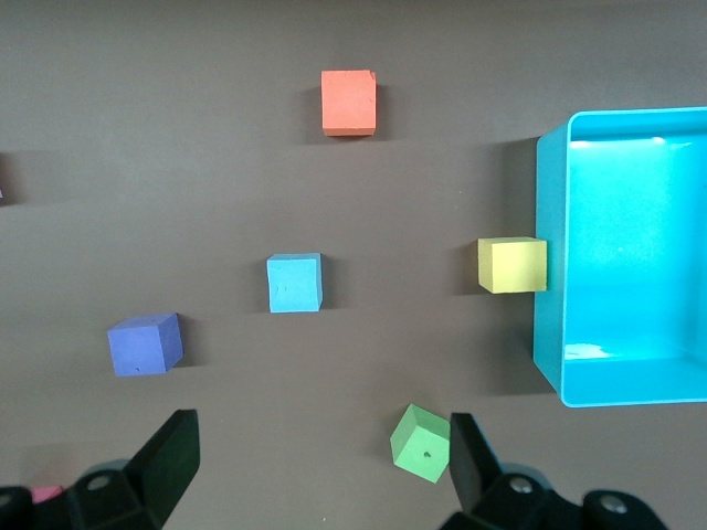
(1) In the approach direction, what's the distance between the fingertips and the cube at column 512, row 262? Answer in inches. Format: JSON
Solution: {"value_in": 13.1}
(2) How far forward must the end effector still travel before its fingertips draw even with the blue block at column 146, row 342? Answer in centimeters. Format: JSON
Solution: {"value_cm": 34.0}
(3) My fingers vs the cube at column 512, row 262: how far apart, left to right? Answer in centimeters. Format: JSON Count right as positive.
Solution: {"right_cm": 19.4}
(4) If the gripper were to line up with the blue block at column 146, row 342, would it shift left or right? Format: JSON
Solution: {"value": "left"}
